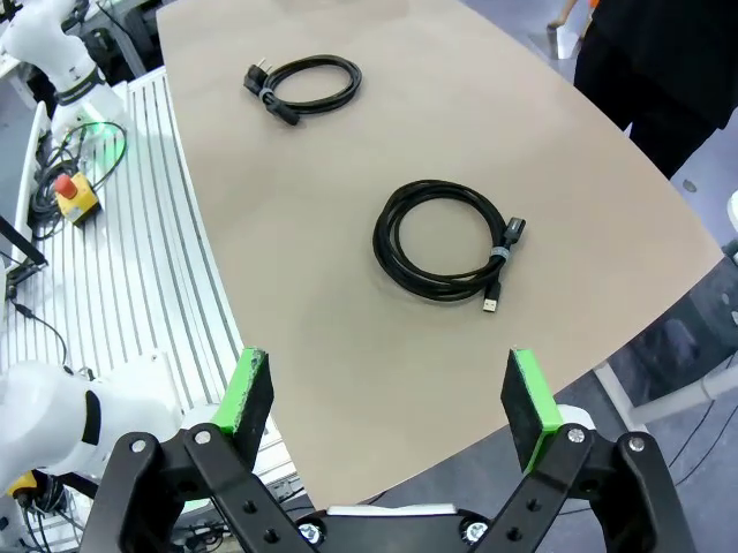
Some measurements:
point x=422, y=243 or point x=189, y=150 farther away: point x=189, y=150
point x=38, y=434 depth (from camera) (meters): 0.270
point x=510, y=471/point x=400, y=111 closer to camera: point x=400, y=111
